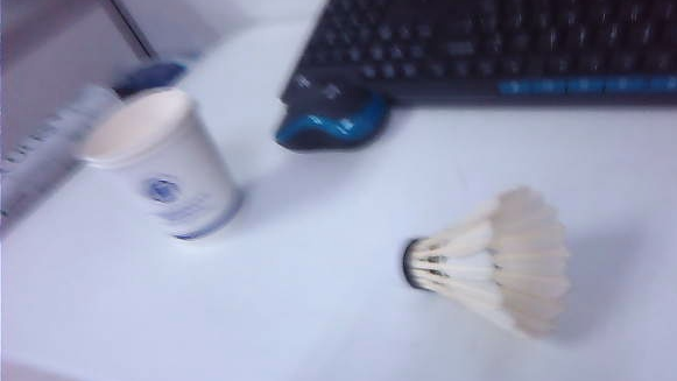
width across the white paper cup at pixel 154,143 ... 6.2 cm
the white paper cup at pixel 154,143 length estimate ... 10.1 cm
